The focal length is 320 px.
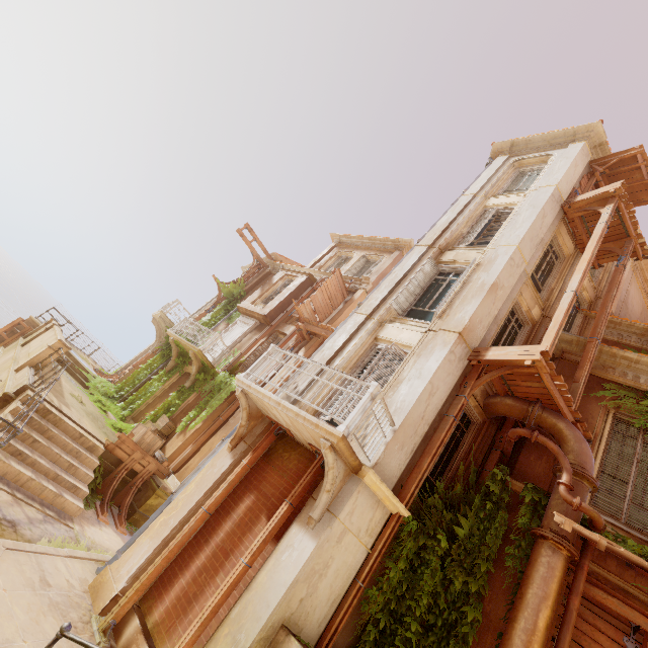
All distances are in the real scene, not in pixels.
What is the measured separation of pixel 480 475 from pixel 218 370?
12026mm

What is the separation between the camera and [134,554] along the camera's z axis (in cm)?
624

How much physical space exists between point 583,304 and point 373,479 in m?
11.9

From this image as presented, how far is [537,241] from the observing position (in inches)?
394

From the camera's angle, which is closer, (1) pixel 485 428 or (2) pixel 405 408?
(2) pixel 405 408

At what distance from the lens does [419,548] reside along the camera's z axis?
6.06 metres

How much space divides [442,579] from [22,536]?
789cm

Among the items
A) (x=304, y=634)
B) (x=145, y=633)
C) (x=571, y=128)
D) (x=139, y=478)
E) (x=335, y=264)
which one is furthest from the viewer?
(x=335, y=264)

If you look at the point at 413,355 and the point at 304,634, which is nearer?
the point at 304,634

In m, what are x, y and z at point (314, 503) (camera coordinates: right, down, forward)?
(-0.17, 3.13, 5.65)

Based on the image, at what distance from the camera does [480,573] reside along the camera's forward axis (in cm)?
591

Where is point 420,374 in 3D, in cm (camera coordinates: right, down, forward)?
(213, 110, 714)

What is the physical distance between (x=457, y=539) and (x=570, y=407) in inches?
147

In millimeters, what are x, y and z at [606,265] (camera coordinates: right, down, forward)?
(11894, -2447, 13617)

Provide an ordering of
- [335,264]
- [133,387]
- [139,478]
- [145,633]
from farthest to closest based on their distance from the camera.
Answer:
1. [335,264]
2. [133,387]
3. [139,478]
4. [145,633]

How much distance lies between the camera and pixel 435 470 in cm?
758

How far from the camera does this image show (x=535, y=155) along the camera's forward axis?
45.6ft

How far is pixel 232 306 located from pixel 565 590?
62.6 ft

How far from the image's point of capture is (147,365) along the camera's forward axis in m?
17.9

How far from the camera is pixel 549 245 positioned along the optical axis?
11.6 meters

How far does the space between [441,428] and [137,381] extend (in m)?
16.3

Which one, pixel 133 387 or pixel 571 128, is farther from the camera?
pixel 133 387

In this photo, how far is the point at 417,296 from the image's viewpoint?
1007 centimetres
